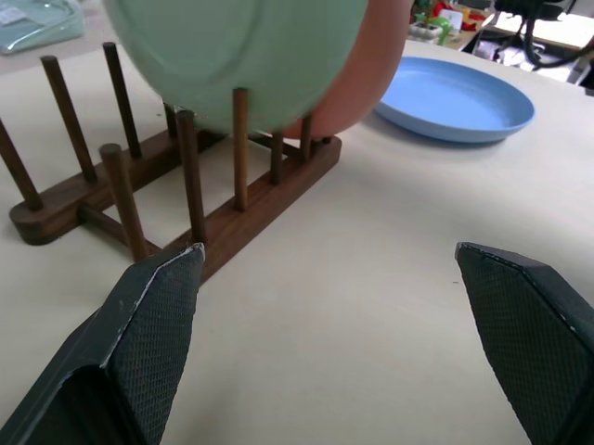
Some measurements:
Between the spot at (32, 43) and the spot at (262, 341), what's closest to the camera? spot at (262, 341)
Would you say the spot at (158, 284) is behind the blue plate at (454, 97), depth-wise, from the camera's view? no
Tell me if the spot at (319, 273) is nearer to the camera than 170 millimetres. no
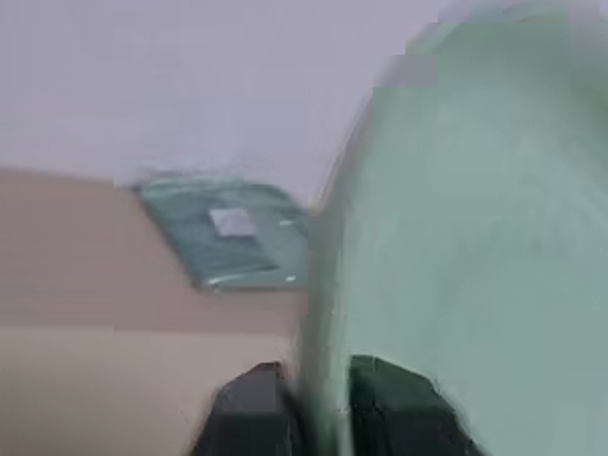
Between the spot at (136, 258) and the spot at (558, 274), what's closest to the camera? spot at (558, 274)
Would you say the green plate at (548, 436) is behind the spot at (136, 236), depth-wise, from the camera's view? no
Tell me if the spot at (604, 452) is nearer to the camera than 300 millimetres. yes
